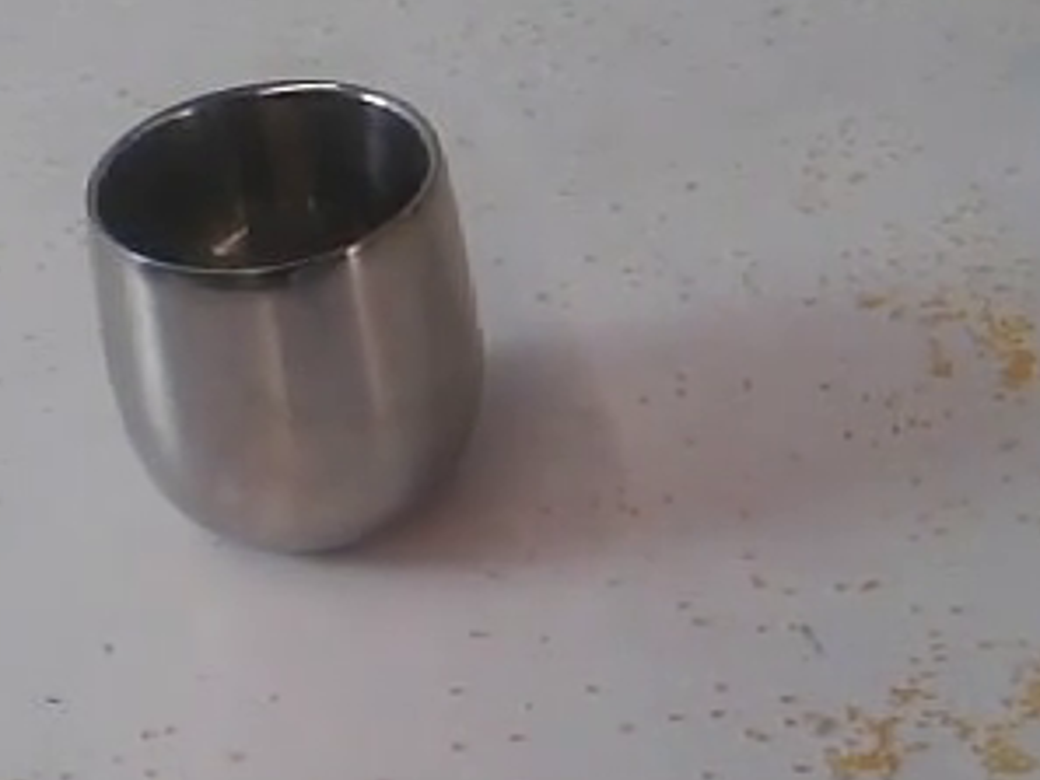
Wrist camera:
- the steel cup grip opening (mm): 73
